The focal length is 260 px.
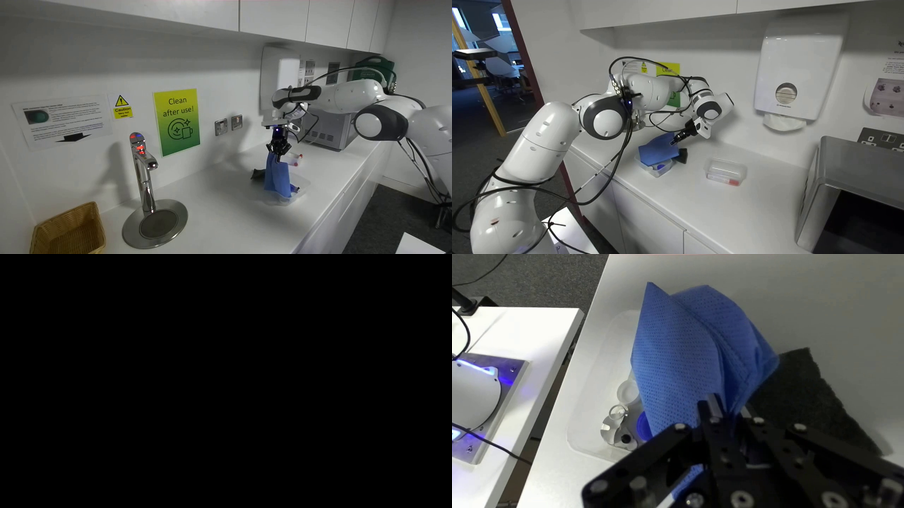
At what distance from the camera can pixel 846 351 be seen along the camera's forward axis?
0.887 ft

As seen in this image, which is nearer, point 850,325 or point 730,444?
point 730,444

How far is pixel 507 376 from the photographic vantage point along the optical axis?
62.5 cm

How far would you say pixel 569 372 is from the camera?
0.358 meters

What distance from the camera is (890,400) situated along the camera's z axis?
23.9 centimetres

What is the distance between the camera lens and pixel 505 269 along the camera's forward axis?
234.9 cm

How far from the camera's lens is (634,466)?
0.095 m

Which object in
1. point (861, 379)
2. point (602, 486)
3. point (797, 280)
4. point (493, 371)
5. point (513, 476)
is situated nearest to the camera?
point (602, 486)

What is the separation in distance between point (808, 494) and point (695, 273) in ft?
1.151

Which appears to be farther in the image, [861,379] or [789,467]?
[861,379]

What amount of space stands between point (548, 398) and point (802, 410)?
1.855 feet

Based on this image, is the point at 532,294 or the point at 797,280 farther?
the point at 532,294

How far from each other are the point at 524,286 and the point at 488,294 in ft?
1.243

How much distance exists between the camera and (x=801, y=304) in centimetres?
30.7

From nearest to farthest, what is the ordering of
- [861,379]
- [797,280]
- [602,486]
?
[602,486] < [861,379] < [797,280]

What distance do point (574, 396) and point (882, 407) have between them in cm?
33.9

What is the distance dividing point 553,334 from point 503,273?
7.348ft

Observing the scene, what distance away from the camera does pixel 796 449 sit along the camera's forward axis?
100 millimetres

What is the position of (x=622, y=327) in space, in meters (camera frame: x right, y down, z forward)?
(-0.080, -0.075, 0.360)

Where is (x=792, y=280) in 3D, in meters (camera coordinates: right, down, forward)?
(0.140, -0.128, 0.324)

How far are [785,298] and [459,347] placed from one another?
87.7 cm

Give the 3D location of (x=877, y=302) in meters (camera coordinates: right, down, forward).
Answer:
(0.213, -0.086, 0.280)

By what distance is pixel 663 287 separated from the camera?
37.7 cm
